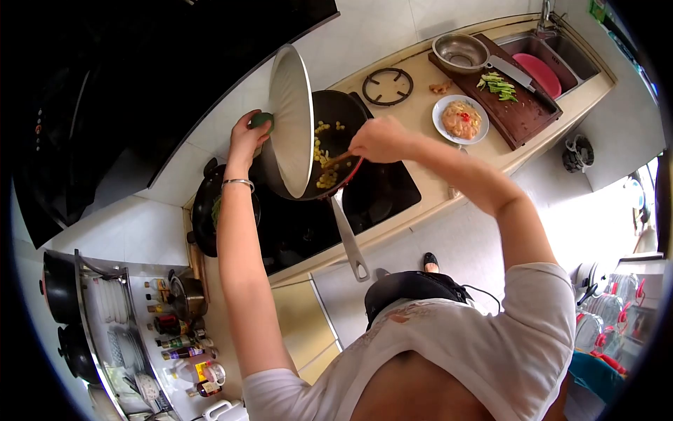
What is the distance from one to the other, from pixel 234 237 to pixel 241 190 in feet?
0.26

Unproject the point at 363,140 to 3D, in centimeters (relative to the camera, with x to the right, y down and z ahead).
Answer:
(4.2, -11.0, 32.7)

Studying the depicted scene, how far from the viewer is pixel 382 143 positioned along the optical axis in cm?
30.2

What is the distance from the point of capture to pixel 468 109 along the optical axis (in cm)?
49.6

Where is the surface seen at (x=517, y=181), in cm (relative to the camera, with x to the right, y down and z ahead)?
(109.0, -16.7, 95.3)

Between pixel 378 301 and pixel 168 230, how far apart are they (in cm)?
102.2

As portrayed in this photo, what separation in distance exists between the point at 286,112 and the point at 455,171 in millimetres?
286

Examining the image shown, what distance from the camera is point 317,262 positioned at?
65.2cm

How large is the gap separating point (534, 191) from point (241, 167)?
1546 mm

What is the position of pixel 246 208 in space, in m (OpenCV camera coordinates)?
(-0.144, -0.002, 0.326)

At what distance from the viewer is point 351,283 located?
1.24 metres

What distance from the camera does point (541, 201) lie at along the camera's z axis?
96.0 centimetres

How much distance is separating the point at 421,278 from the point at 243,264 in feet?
1.22

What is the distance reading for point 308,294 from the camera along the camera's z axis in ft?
4.05

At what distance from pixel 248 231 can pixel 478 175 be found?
0.34m

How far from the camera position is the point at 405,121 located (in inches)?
22.93

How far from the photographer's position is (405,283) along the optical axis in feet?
1.51

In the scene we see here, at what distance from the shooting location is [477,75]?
0.47 m
